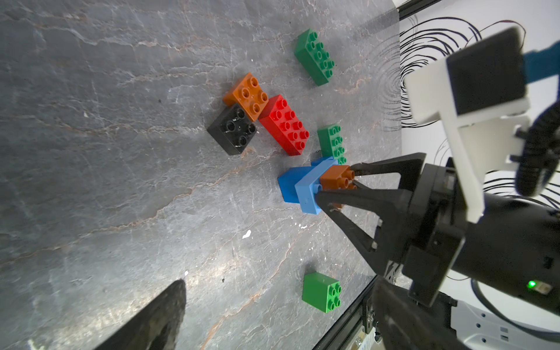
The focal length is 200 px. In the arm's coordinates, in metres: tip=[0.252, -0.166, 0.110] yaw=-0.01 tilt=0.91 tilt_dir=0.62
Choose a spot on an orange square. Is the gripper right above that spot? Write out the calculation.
Orange square: pixel (246, 94)
Spot straight below the gripper: (191, 242)
Offset right in the picture ≈ 0.041 m
Offset up in the picture ≈ 0.124 m
Picture right, in the arm's axes = (cos(yaw), sin(yaw)) = (cos(-0.01), sin(-0.01)) = (1.000, -0.010)
Picture up, in the arm's axes = (-sin(yaw), cos(yaw)) = (0.010, 1.000)
Move = offset right · picture right + offset up · picture up = 0.041 · (1.000, -0.010) + 0.124 · (0.010, 1.000) = (0.042, 0.124) m
New position = tip + move = (0.252, -0.166) + (0.042, 0.124) = (0.294, -0.042) m
Length of the move = √(0.042² + 0.124²) = 0.131 m
Lined up (within 0.02 m)? 0.131 ≥ 0.02, so no
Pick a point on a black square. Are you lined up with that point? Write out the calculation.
Black square: pixel (232, 129)
Spot straight below the gripper: (191, 242)
Offset right in the picture ≈ 0.026 m
Offset up in the picture ≈ 0.091 m
Picture right, in the arm's axes = (cos(yaw), sin(yaw)) = (cos(-0.01), sin(-0.01)) = (1.000, -0.010)
Picture up, in the arm's axes = (-sin(yaw), cos(yaw)) = (0.010, 1.000)
Move = offset right · picture right + offset up · picture up = 0.026 · (1.000, -0.010) + 0.091 · (0.010, 1.000) = (0.027, 0.091) m
New position = tip + move = (0.252, -0.166) + (0.027, 0.091) = (0.279, -0.075) m
Length of the move = √(0.027² + 0.091²) = 0.095 m
Lined up (within 0.02 m)? 0.095 ≥ 0.02, so no
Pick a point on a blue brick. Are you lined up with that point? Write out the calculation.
Blue brick: pixel (308, 186)
Spot straight below the gripper: (191, 242)
Offset right in the picture ≈ 0.091 m
Offset up in the picture ≈ 0.044 m
Picture right, in the arm's axes = (cos(yaw), sin(yaw)) = (cos(-0.01), sin(-0.01)) = (1.000, -0.010)
Picture up, in the arm's axes = (-sin(yaw), cos(yaw)) = (0.010, 1.000)
Move = offset right · picture right + offset up · picture up = 0.091 · (1.000, -0.010) + 0.044 · (0.010, 1.000) = (0.091, 0.043) m
New position = tip + move = (0.252, -0.166) + (0.091, 0.043) = (0.343, -0.123) m
Length of the move = √(0.091² + 0.043²) = 0.101 m
Lined up (within 0.02 m)? 0.101 ≥ 0.02, so no
